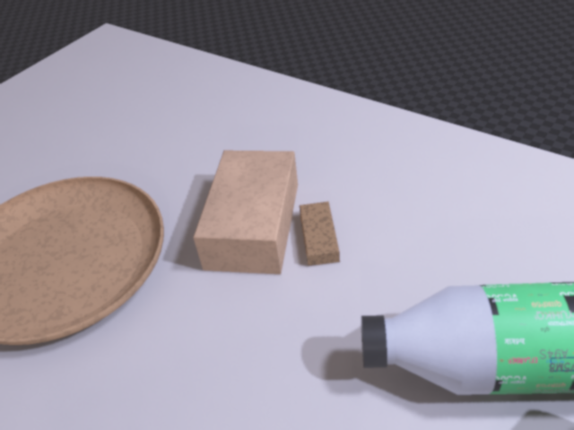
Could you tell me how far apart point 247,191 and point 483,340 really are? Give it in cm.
20.3
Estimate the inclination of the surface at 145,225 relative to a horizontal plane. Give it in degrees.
22
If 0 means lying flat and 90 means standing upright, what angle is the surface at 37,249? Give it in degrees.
0
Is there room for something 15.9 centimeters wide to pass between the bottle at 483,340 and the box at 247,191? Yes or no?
no
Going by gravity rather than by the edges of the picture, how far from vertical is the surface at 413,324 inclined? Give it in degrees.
62
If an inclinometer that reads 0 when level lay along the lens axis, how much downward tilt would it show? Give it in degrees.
44
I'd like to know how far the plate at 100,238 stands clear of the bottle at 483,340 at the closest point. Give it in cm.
15.6
